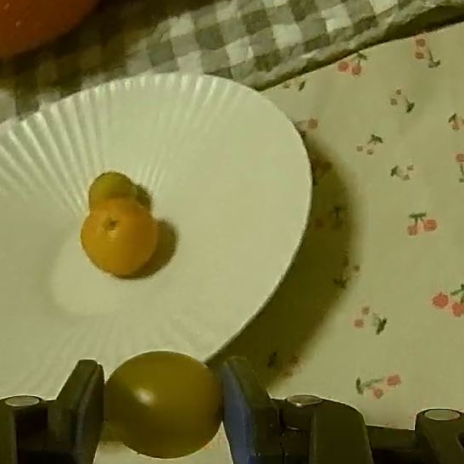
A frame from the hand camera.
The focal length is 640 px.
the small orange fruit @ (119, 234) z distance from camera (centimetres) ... 29
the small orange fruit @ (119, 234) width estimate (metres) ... 0.04
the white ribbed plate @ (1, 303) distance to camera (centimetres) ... 31
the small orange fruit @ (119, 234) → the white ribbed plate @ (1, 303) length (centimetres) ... 7
